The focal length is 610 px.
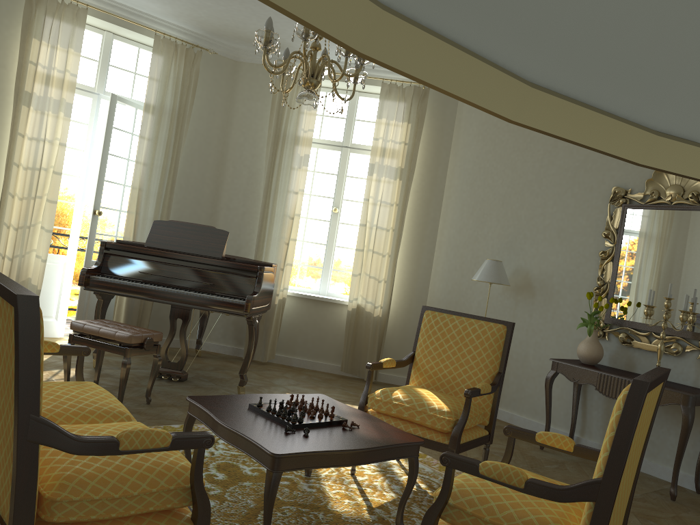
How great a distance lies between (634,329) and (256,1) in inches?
177

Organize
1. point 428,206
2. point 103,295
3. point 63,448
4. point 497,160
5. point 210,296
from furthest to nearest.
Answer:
1. point 428,206
2. point 497,160
3. point 103,295
4. point 210,296
5. point 63,448

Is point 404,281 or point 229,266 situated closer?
point 229,266

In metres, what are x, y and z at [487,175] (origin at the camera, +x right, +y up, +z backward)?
(1.48, 0.94, -6.53)

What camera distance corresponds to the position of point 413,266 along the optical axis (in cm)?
702

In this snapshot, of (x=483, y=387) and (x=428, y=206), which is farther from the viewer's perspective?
(x=428, y=206)

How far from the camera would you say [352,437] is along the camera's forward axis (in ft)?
9.34

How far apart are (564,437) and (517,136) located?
4.36 metres

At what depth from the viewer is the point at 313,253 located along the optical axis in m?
7.47

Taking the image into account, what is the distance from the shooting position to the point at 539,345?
579 centimetres

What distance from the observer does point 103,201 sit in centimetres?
656

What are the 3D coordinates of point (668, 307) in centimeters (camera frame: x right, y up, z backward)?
(244, -34, -464)

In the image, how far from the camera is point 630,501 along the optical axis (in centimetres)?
234

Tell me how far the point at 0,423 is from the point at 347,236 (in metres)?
5.75

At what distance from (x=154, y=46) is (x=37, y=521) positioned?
5.76m

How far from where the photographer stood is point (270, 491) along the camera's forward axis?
2446 millimetres

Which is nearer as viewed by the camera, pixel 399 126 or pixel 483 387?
pixel 483 387

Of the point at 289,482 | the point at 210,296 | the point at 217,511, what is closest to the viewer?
the point at 217,511

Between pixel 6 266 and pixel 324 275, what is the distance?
133 inches

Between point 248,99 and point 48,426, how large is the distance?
20.1ft

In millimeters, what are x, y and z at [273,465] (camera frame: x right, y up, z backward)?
(-309, -822, -2459)

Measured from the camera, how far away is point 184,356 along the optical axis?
5520mm

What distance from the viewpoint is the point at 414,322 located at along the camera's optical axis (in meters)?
7.00
